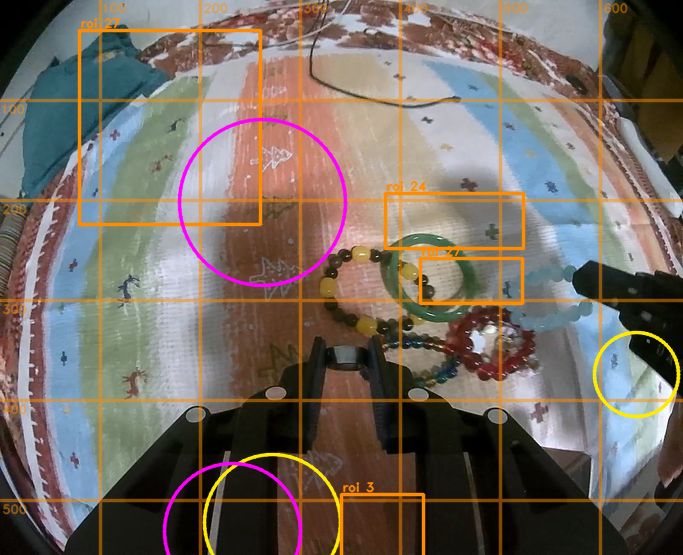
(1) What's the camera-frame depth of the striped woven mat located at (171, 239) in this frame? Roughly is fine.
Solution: Roughly 0.19 m from the viewpoint.
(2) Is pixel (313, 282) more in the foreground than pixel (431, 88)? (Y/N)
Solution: Y
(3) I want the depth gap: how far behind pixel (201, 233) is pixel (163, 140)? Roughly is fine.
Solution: My estimate is 0.05 m.
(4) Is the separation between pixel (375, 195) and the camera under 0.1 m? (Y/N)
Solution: N
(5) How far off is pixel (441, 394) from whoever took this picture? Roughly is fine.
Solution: Around 0.17 m.
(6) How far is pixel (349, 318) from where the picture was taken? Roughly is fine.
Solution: Somewhere near 0.18 m.
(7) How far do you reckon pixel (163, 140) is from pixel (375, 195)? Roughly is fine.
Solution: About 0.29 m apart.
